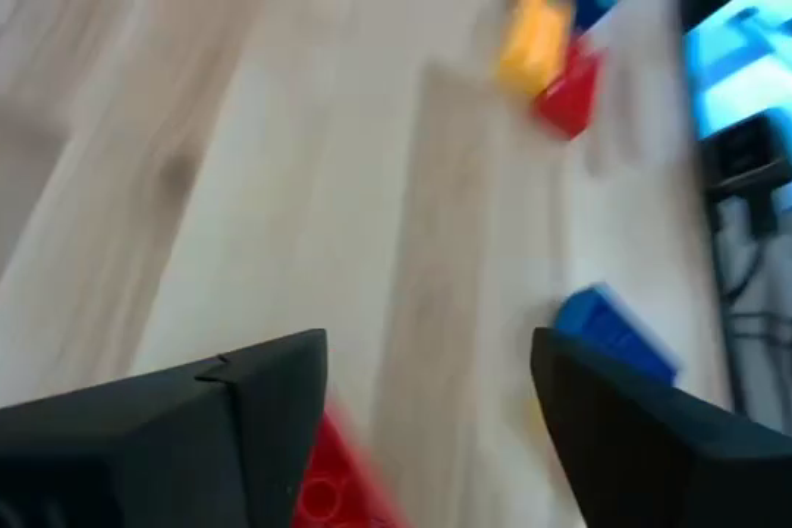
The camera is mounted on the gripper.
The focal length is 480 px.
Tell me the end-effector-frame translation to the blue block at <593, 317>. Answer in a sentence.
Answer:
Measured from the fingertips in the gripper frame, the blue block at <593, 317> lies 8.6 cm right, 4.3 cm down and 10.6 cm forward.
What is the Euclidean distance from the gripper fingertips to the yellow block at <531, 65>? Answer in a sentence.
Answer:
Right now, the yellow block at <531, 65> is 22.8 cm from the gripper tips.
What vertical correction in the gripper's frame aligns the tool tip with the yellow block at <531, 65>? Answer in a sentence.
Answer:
The up/down move of the end effector in its own frame that lines it up with the yellow block at <531, 65> is 7.3 cm up.
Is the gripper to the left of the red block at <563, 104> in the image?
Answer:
yes
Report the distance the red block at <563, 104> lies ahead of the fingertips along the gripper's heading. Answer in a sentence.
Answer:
Along the tool axis, the red block at <563, 104> sits beyond the tool tip by 20.0 cm.
